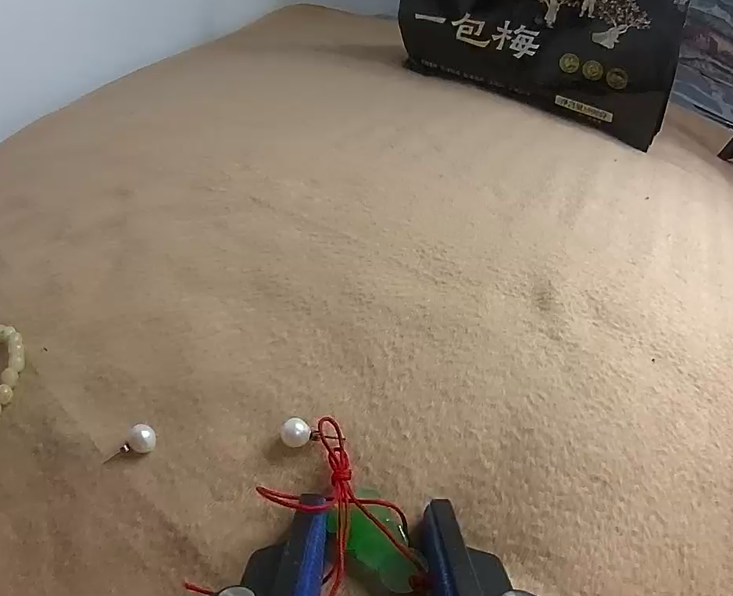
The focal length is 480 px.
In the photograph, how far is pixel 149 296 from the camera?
0.583ft

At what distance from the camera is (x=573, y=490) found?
0.118 meters

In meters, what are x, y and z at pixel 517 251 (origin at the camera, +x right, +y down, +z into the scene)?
(0.064, -0.021, 0.198)

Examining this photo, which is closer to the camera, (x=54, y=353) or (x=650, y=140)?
(x=54, y=353)

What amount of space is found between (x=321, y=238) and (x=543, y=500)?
0.441 feet

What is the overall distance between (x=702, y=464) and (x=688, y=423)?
0.053 feet

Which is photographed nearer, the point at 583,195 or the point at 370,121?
the point at 583,195

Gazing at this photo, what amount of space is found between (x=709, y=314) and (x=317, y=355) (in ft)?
0.562

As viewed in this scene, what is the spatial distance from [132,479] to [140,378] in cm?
3.8

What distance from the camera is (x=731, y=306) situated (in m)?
0.182

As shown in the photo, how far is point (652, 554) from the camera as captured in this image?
0.102 m

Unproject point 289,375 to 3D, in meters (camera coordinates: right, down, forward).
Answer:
(-0.024, 0.024, 0.150)

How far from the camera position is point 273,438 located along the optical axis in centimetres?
13.3

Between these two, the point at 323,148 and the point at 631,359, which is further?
the point at 323,148

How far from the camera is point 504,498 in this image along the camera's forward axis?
0.386ft

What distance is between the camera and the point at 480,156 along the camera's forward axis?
0.265 metres

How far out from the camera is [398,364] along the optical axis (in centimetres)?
15.2
